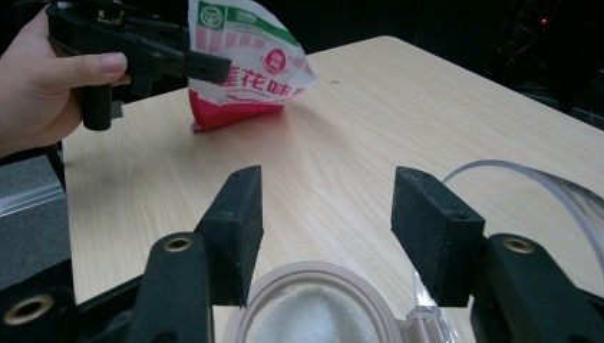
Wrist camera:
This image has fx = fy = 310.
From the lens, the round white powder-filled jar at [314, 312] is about 165 mm away.
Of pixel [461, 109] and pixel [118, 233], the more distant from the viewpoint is pixel [461, 109].
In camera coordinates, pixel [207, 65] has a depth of 272 mm.
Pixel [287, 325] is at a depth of 168 mm.
